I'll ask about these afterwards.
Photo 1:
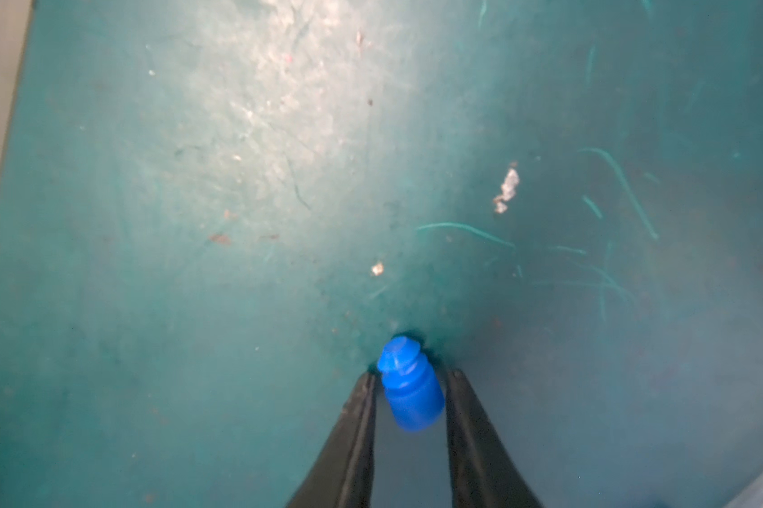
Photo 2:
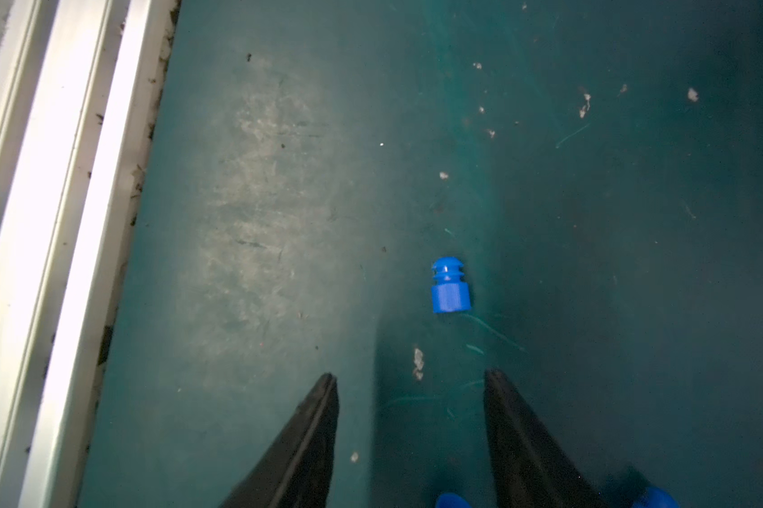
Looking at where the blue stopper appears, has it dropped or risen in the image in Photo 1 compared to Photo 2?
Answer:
dropped
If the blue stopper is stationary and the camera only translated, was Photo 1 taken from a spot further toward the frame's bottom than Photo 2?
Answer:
no
